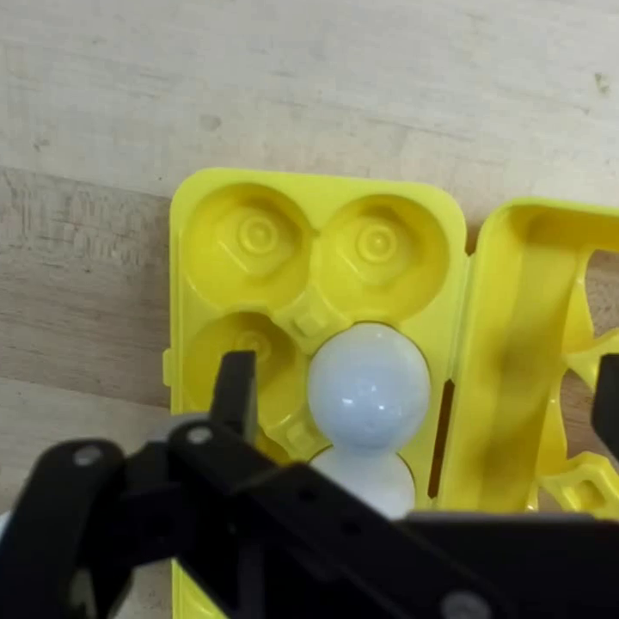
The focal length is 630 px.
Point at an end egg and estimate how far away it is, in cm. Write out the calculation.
Pixel: (369, 388)
Edges: (369, 323), (369, 451)
Size in the image = 451 - 323 = 128 px
Actual size: about 4.5 cm
Depth = focal length * actual size / size in the image = 630 * 4.5 / 128 = 22.1 cm
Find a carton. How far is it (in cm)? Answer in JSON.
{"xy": [315, 190], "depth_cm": 21.2}
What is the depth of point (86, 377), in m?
0.276
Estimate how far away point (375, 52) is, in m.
0.224
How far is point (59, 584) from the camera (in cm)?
8.0
